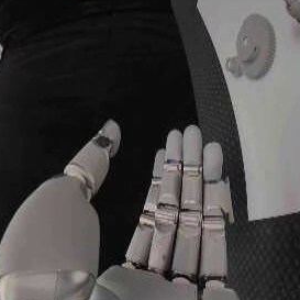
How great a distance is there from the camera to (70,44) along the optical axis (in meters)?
0.968

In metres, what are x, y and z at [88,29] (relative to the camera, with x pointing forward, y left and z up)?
(1.036, 0.451, 0.819)

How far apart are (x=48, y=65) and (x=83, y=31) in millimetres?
368

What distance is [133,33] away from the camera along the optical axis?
1021mm

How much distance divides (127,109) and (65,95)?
402 mm

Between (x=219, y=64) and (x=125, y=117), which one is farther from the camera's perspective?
(x=125, y=117)

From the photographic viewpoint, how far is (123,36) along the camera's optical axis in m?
1.003

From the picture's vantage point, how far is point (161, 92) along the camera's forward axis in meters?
0.842

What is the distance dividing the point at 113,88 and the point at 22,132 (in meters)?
0.606

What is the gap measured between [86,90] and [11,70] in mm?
859

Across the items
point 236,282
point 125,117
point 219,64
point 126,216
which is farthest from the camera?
point 125,117

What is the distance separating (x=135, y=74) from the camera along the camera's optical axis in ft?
2.878

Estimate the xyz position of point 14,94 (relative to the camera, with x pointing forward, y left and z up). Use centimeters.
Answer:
(80.3, 97.5, 39.5)

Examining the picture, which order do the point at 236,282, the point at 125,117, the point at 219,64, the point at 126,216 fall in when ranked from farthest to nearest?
the point at 125,117
the point at 126,216
the point at 219,64
the point at 236,282

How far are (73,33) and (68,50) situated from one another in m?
0.189

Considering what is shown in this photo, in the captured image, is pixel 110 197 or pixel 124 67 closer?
pixel 110 197

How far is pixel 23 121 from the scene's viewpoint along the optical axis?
0.726 meters

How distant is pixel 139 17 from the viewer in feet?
3.611

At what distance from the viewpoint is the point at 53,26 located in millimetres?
1067

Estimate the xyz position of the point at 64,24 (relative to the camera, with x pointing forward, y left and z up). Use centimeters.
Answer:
(107.1, 71.0, 96.3)

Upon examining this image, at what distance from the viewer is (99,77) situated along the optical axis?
85.5cm

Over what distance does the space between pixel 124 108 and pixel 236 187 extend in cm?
68.2

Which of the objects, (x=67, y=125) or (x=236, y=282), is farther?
(x=67, y=125)
